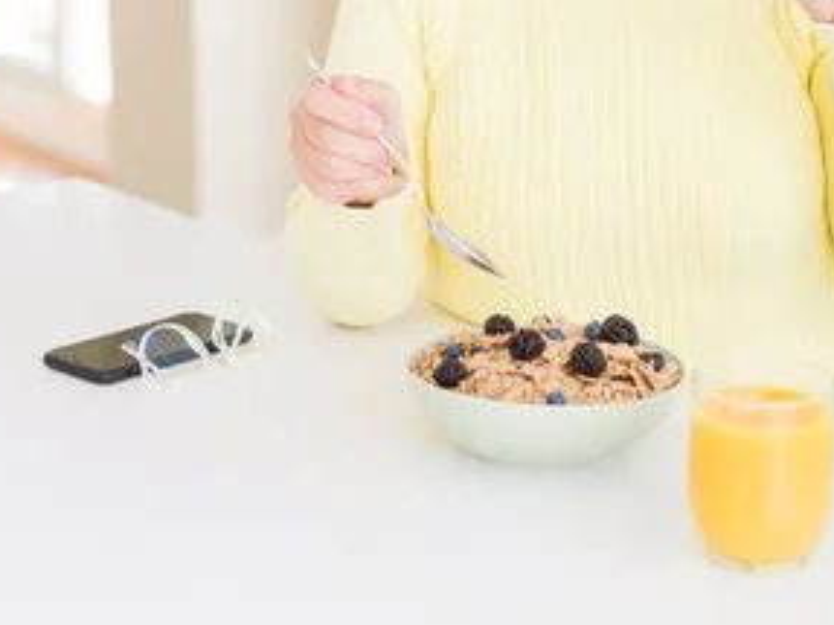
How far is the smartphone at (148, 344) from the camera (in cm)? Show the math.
Opposite edges: (58, 372), (243, 323)
Actual size across the view ≈ 13.8 cm
Apparent size = √((243 - 58)² + (372 - 323)²) = 191 px
Focal length ≈ 2070 px
Depth = focal length · actual size / apparent size = 2070 · 13.8 / 191 = 149.6 cm
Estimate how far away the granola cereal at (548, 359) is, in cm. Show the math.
Opposite edges: (411, 362), (680, 362)
Actual size across the view ≈ 17.3 cm
Apparent size = 680 - 411 = 269 px
Depth = focal length · actual size / apparent size = 2070 · 17.3 / 269 = 133.1 cm
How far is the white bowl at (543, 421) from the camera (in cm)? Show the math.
Opposite edges: (415, 395), (676, 398)
Actual size across the view ≈ 16.1 cm
Apparent size = √((676 - 415)² + (398 - 395)²) = 261 px
Depth = focal length · actual size / apparent size = 2070 · 16.1 / 261 = 127.7 cm
